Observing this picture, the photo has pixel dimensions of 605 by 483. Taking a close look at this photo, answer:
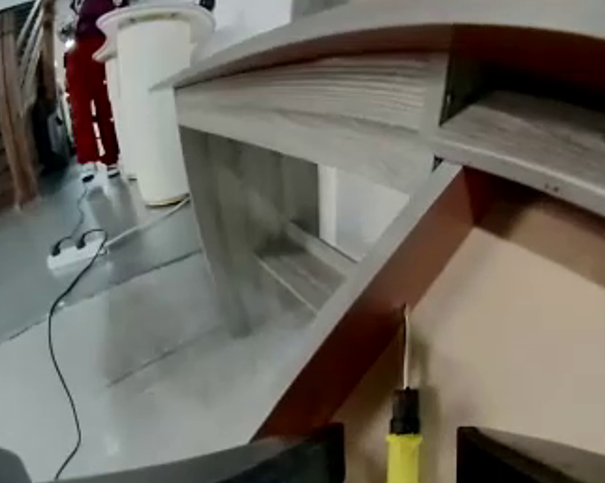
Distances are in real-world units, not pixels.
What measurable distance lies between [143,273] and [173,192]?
54.5cm

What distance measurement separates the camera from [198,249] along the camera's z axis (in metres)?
0.839

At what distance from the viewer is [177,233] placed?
94.6 cm

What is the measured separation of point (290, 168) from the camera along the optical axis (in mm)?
761

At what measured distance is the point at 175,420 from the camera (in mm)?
676

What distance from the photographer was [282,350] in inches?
32.38

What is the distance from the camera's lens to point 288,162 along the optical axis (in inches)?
29.67

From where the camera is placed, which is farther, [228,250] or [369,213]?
[228,250]

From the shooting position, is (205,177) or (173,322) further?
(173,322)

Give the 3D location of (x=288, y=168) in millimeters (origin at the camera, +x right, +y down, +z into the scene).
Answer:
(-40, -190, 761)

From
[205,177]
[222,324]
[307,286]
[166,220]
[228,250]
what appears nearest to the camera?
[307,286]

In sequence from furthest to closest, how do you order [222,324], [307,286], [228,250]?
1. [222,324]
2. [228,250]
3. [307,286]

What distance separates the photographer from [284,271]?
67.6 cm

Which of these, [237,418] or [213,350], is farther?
[213,350]

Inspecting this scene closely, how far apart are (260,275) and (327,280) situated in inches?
11.69

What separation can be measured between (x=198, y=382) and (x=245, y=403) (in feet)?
0.543

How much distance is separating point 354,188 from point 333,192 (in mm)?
87

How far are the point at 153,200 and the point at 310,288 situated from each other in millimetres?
932

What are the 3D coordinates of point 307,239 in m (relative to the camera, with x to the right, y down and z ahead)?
(0.011, -0.005, 0.728)

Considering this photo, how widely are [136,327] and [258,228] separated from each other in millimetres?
457

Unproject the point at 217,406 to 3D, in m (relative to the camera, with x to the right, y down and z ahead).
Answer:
(-0.247, 0.418, 0.695)

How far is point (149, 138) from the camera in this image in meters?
1.149

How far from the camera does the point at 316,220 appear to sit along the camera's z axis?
0.848 meters
